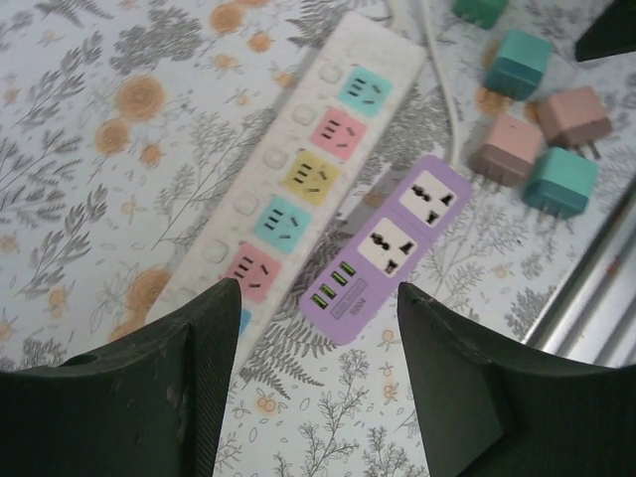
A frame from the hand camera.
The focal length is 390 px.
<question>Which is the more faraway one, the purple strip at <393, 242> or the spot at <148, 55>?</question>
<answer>the spot at <148, 55></answer>
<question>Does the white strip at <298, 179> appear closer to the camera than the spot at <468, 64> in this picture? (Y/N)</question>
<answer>Y</answer>
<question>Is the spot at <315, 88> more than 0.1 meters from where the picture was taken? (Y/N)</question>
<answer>Y</answer>
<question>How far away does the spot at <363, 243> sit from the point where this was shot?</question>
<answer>about 0.290 meters</answer>
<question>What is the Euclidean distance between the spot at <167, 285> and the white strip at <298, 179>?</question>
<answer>about 0.125 meters</answer>
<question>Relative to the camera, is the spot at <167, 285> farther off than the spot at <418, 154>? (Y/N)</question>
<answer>N</answer>
